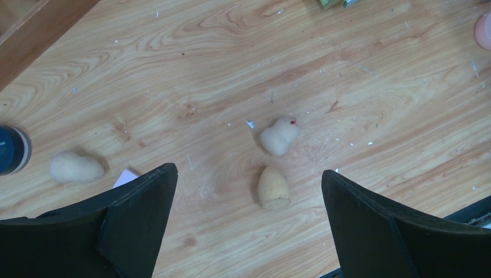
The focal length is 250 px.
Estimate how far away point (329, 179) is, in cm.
13.5
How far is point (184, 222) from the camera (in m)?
0.324
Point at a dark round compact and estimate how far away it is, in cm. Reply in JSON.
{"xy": [11, 149], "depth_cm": 28.9}
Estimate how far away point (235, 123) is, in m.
0.331
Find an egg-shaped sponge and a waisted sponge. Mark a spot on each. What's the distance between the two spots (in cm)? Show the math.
Egg-shaped sponge: pixel (273, 186), depth ≈ 29.7 cm
Waisted sponge: pixel (278, 136), depth ≈ 30.0 cm
Difference across the image ≈ 6.0 cm
Depth difference = 30.0 - 29.7 = 0.3 cm
Straight-line distance = sqrt(difference across the image^2 + depth difference^2) = sqrt(6.0^2 + 0.3^2) = 6.0 cm
